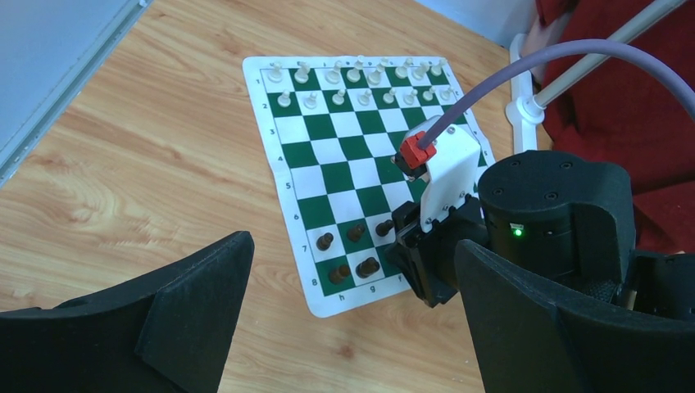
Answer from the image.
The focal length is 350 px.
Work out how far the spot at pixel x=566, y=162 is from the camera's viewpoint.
around 19.0 cm
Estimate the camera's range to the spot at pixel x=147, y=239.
around 33.3 cm
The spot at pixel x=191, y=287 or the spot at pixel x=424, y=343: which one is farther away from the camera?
the spot at pixel x=424, y=343
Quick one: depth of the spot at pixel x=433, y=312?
around 40.4 cm
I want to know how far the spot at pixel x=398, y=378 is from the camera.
around 36.3 cm
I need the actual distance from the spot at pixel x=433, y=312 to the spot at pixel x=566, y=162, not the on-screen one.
around 26.2 cm
